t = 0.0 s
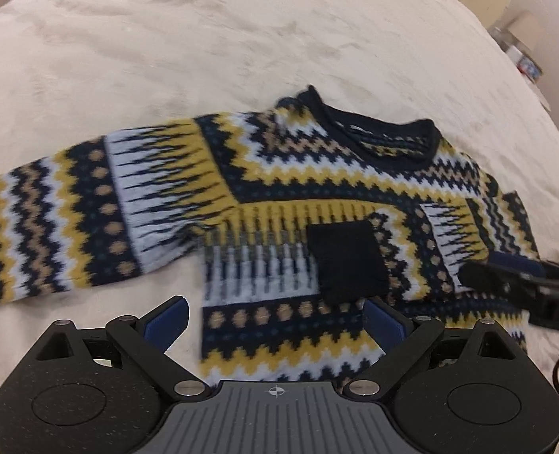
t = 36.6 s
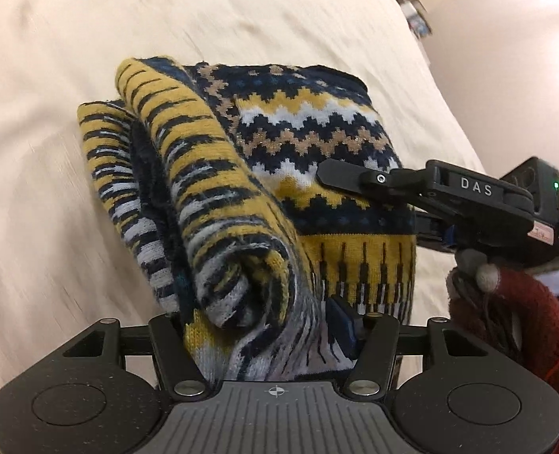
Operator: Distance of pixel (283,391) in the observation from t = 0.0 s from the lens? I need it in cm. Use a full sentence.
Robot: The range from the camera to pixel (283,391) in the observation from t = 0.0 s is 5.9cm.
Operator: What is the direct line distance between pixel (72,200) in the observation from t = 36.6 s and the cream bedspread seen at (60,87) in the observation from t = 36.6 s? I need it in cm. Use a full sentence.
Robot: The distance separating pixel (72,200) in the observation from t = 36.6 s and the cream bedspread seen at (60,87) in the observation from t = 36.6 s is roughly 7.5cm.
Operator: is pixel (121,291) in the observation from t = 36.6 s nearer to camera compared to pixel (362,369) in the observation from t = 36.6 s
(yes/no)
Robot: no
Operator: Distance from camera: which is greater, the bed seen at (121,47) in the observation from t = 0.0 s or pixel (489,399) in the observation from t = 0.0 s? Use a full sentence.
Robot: Of the bed seen at (121,47) in the observation from t = 0.0 s and pixel (489,399) in the observation from t = 0.0 s, the one sitting further away is the bed seen at (121,47) in the observation from t = 0.0 s.
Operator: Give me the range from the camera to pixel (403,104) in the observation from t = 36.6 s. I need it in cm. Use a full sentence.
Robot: Measured from the camera, pixel (403,104) in the observation from t = 36.6 s is 53.2cm away.
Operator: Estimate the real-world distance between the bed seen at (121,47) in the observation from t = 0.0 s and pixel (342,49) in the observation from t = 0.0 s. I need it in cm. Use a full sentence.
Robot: The 3D distance between the bed seen at (121,47) in the observation from t = 0.0 s and pixel (342,49) in the observation from t = 0.0 s comes to 33.0cm.
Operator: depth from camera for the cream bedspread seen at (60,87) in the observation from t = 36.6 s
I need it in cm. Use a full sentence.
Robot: The camera sees the cream bedspread seen at (60,87) in the observation from t = 36.6 s at a depth of 12.9cm.
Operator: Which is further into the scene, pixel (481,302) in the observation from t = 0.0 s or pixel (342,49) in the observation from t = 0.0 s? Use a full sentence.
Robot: Comparing pixel (481,302) in the observation from t = 0.0 s with pixel (342,49) in the observation from t = 0.0 s, the object at greater depth is pixel (342,49) in the observation from t = 0.0 s.
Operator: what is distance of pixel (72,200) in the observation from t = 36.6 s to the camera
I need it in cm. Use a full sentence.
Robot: Looking through the camera, pixel (72,200) in the observation from t = 36.6 s is about 13.1cm away.
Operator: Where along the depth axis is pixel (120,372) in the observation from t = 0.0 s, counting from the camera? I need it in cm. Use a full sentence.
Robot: Seen from the camera, pixel (120,372) in the observation from t = 0.0 s lies at a depth of 6.0cm.
